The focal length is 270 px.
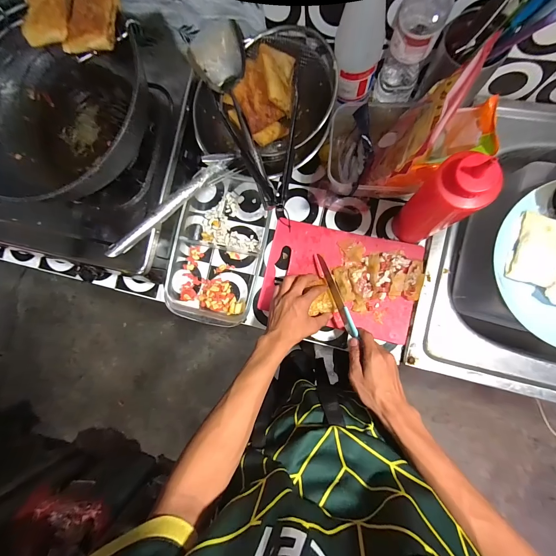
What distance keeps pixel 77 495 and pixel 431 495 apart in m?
1.247

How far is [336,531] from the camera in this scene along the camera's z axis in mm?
270

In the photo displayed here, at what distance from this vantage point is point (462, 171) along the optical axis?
0.951 ft

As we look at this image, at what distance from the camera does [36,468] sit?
114.6 cm

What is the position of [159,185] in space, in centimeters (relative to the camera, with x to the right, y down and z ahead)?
(-20.2, -15.9, 46.3)

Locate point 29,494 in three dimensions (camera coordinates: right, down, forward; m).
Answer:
(-0.971, 0.843, 1.055)

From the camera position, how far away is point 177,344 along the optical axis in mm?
1349

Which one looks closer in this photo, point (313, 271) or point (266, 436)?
point (266, 436)

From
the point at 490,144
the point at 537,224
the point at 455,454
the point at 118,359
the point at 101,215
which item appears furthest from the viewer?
the point at 118,359

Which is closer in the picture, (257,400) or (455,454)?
(257,400)

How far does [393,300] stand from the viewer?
49.6 cm

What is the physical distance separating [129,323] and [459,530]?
1.462m

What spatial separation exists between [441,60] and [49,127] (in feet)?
2.036

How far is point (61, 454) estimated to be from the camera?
1306mm

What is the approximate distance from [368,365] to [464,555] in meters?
0.201

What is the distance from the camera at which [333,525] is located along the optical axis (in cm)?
28.2

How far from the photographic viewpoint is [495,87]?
0.453 meters

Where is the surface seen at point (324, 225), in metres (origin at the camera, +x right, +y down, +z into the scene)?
(0.091, -0.103, 0.531)

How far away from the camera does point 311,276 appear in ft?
1.610

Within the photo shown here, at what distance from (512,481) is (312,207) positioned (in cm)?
146.6

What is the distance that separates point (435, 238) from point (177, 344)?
4.041 ft

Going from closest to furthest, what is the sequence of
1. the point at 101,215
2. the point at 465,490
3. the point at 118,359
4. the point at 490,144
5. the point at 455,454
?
the point at 465,490
the point at 490,144
the point at 101,215
the point at 455,454
the point at 118,359

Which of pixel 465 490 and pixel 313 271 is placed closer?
pixel 465 490
